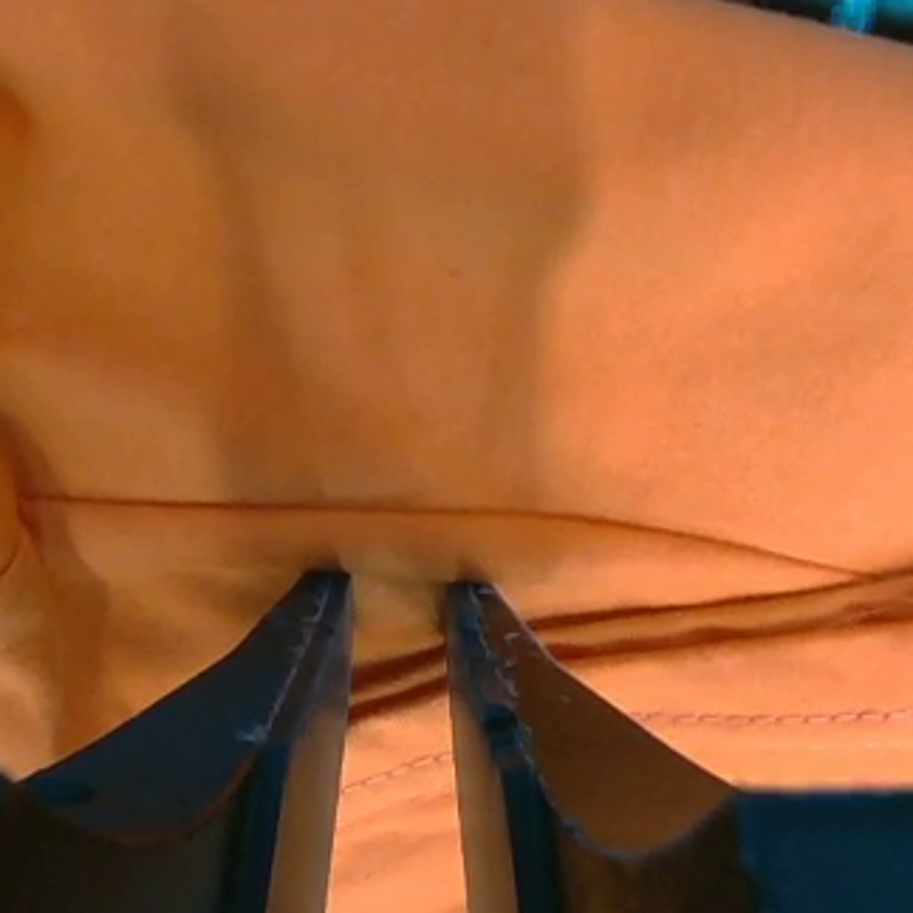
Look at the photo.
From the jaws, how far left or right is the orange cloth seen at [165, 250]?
Approximately 2.3 cm left.
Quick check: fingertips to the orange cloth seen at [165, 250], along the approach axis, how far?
Around 0.7 cm forward.
